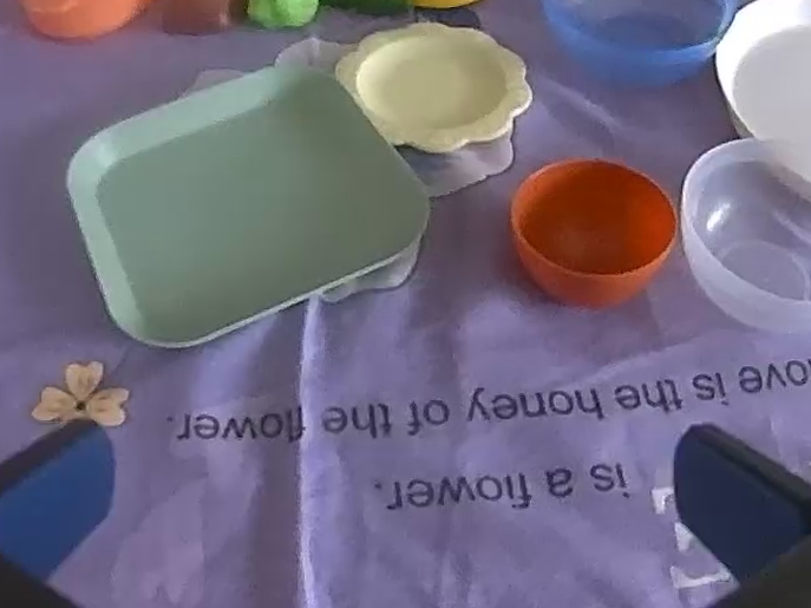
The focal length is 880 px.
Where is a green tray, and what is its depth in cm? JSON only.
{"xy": [220, 207], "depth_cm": 39.6}
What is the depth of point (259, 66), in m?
0.47
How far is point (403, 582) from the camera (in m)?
0.28
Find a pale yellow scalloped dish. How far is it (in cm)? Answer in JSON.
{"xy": [430, 84], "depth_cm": 45.0}
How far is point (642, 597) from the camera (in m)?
0.27
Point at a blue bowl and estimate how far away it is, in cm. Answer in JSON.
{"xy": [640, 4], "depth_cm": 48.6}
